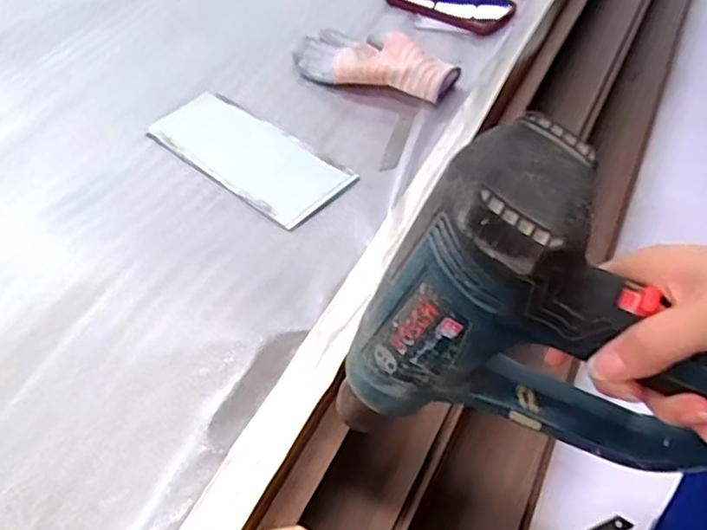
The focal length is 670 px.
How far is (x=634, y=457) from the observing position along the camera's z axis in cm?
33.6

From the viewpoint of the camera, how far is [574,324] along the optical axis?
0.300 m

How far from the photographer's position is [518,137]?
298mm

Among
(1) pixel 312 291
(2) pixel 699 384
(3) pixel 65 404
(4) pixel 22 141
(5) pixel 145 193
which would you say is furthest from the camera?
(4) pixel 22 141

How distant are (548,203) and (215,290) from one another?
349 mm

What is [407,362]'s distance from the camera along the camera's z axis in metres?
0.343

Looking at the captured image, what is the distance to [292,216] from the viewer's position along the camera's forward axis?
24.57 inches

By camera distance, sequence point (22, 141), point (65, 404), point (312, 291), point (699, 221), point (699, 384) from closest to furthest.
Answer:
point (699, 384) < point (65, 404) < point (312, 291) < point (22, 141) < point (699, 221)

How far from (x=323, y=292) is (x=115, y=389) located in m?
0.178

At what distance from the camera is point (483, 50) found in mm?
834

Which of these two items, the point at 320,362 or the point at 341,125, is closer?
the point at 320,362

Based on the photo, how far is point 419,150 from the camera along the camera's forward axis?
682 millimetres

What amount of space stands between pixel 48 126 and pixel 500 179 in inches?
25.63

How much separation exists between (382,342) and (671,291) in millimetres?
140

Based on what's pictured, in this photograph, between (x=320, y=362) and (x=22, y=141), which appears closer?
(x=320, y=362)

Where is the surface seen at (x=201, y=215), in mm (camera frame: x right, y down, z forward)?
(-143, -47, 630)

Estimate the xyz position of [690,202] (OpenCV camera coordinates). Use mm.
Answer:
(536, -100, 1064)

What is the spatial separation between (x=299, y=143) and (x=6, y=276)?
0.303 meters

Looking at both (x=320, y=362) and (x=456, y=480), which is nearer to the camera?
(x=320, y=362)

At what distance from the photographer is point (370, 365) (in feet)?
1.198

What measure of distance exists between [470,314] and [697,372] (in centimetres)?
9.9

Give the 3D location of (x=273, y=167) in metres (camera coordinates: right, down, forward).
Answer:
(-0.080, -0.098, 0.669)

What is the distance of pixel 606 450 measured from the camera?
341 millimetres
